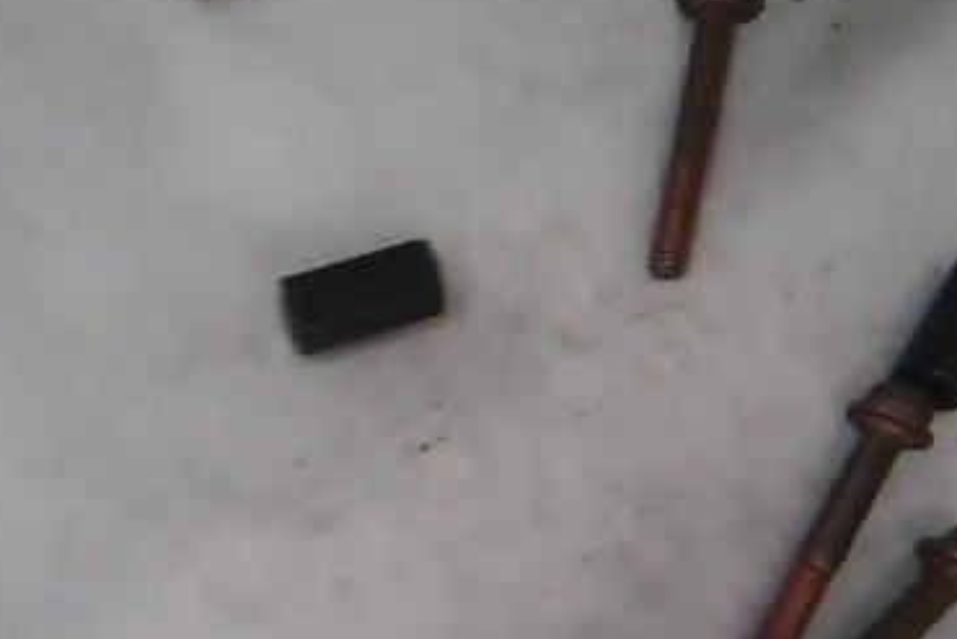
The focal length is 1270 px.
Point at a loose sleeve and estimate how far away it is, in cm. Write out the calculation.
Position in the image: (358, 296)
Edges: (283, 322), (441, 275)
Size in the image = √((441 − 283)² + (322 − 275)²) = 165 px
True size ≈ 3.6 cm
Distance = focal length × true size ÷ size in the image = 1270 × 3.6 ÷ 165 = 27.7 cm
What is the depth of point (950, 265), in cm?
30.5
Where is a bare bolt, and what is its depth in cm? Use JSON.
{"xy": [694, 125], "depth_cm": 29.6}
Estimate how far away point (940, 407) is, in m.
0.295
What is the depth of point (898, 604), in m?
0.287
